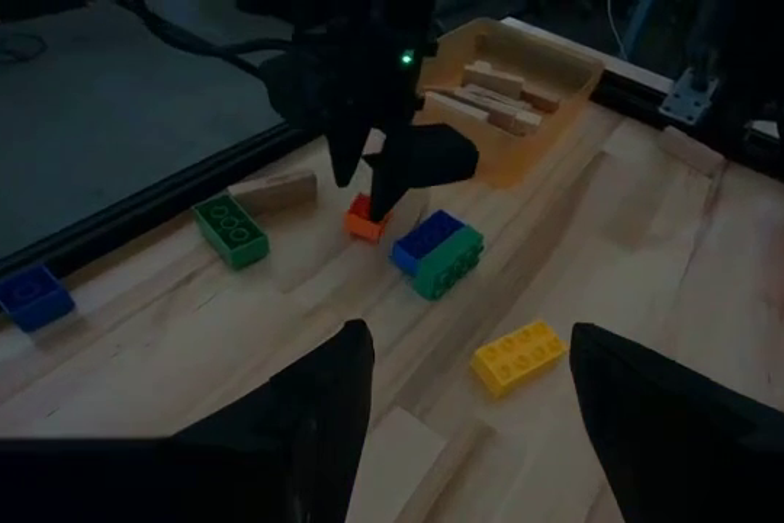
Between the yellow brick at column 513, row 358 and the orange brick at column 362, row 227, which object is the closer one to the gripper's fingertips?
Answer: the yellow brick
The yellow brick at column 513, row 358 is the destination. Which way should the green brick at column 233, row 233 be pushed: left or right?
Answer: right
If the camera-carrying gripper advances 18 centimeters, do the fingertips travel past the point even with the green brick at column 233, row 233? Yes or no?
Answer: no
